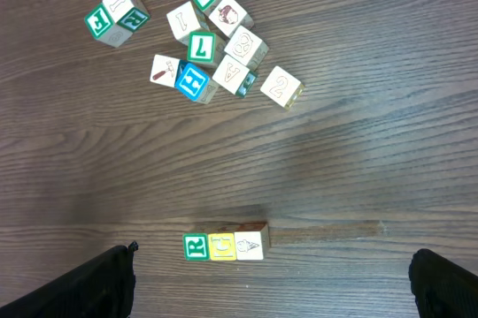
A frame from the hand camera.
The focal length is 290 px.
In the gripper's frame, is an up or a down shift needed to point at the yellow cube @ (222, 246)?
down
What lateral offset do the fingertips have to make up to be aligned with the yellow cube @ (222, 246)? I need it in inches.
2.4 to the left
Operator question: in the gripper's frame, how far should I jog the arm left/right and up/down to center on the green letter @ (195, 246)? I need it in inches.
3.7 to the left / 5.8 down
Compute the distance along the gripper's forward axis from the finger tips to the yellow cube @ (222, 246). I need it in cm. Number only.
16.8
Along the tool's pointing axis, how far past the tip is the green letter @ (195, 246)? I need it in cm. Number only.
17.3
